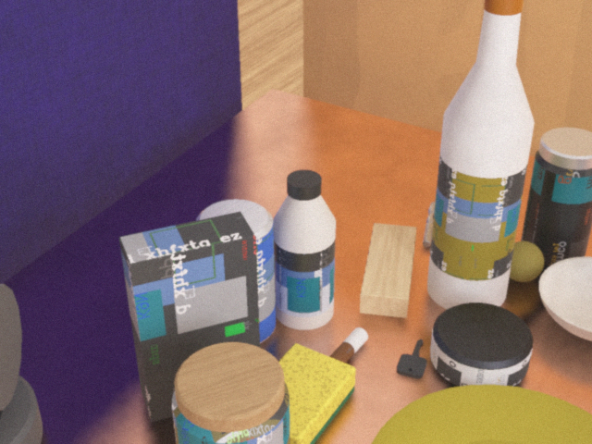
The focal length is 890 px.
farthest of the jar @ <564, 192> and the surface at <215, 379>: The jar @ <564, 192>.
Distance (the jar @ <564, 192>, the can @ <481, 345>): 7 inches.
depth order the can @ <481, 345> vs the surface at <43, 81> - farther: The surface at <43, 81>.
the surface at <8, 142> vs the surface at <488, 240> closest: The surface at <488, 240>.
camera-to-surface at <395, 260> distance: 34 inches.
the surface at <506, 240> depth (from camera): 31 inches.
